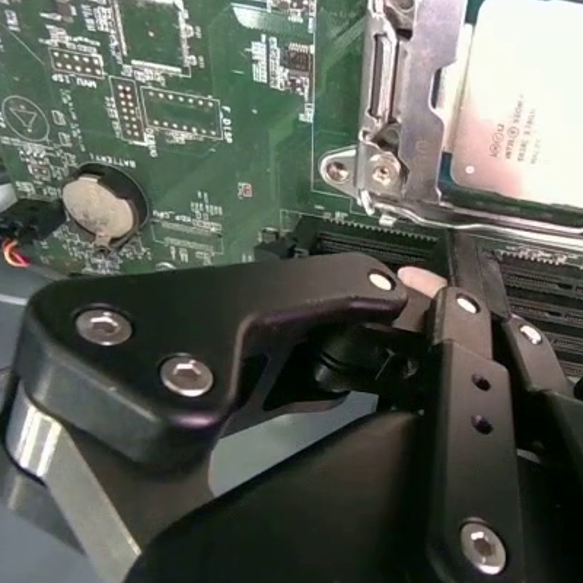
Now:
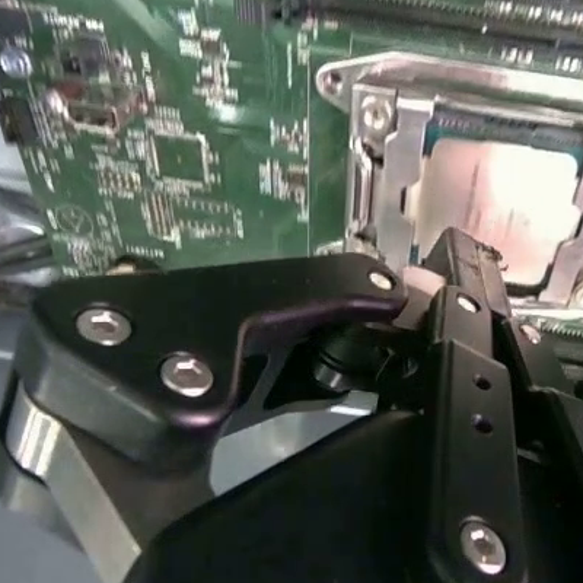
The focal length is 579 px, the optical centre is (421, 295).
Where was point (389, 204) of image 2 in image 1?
[418, 94]
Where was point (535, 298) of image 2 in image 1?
out of view
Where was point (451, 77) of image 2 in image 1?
out of view
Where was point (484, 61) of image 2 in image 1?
out of view
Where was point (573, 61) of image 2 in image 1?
out of view
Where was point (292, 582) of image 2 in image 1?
on the gripper
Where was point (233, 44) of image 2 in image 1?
out of view
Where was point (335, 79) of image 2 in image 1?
out of view
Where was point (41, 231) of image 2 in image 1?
out of view
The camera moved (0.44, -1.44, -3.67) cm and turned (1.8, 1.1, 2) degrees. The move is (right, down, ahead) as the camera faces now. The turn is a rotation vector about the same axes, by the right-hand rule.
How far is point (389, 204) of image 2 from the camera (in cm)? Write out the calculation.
Same point in image 1: (418, 94)
Lens distortion: small
With the camera's turn undone = (418, 94) rotated by (-1.8, -1.1, -2) degrees = (400, 115)
Disparity in y = 115 − 204 = -89 px
Pixels from centre = 115 − 295 = -180 px
Depth = (focal length × move down − pixels from centre × move ahead) ÷ disparity = (579 × (-1.44) − (-180) × (-3.67)) ÷ (-89) = (-833.76 − 660.6) ÷ (-89) = -1494.36 ÷ (-89) = 16.8 cm
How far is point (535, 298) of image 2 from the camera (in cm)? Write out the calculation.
Same point in image 1: out of view, so can't triangulate
Depth by eye ≈ 18.2 cm
